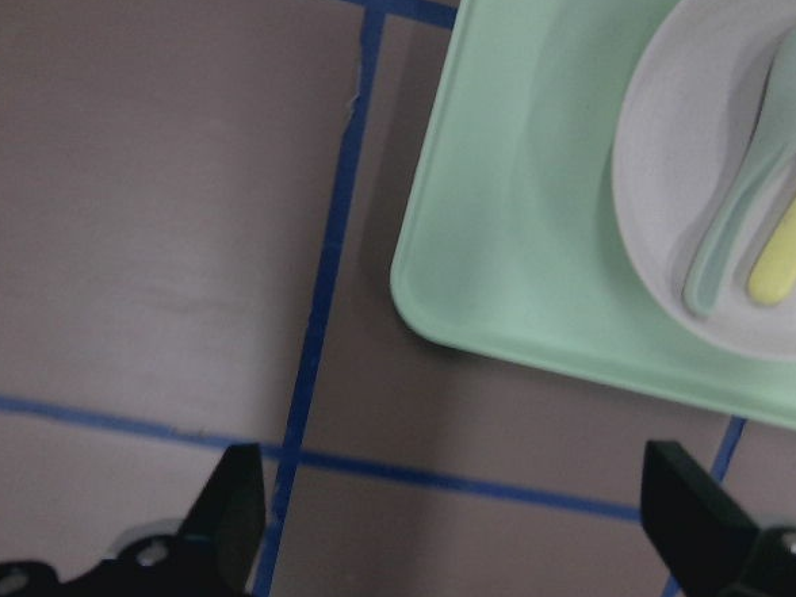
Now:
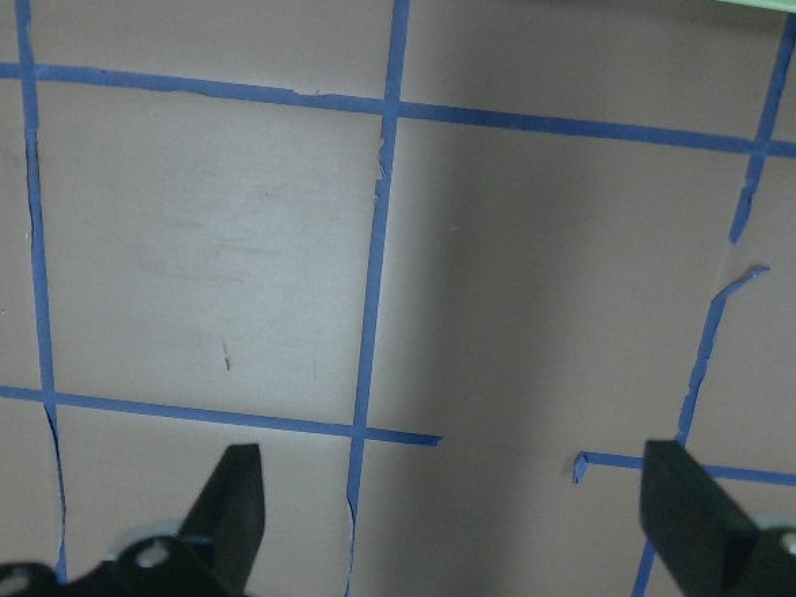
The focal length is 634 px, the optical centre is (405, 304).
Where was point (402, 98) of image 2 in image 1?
[302, 446]
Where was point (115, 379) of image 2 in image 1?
out of view
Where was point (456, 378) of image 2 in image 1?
out of view
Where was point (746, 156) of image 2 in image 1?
hidden
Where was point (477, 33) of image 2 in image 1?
[398, 388]
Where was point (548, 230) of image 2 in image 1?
[460, 592]
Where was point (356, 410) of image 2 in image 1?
out of view
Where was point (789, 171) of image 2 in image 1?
hidden
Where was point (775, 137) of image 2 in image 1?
hidden
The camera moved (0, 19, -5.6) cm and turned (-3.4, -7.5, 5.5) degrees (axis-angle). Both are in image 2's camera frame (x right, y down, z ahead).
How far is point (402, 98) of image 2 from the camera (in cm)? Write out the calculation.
In image 1: (302, 446)
Lens distortion: small
Corrected for the turn = (302, 446) rotated by (3.4, 7.5, -5.5) degrees = (398, 411)
Disparity in y = 411 − 98 = 313 px
Pixels from centre = 411 − 304 = 107 px
Depth = (focal length × move down − pixels from centre × move ahead) / disparity = (634 × 19 − 107 × (-5.6)) / 313 = (12046 − (-599.2)) / 313 = 12645.2 / 313 = 40.4 cm
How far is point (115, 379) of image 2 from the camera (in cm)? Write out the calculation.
In image 1: out of view, so can't triangulate
Depth ≈ 47.3 cm
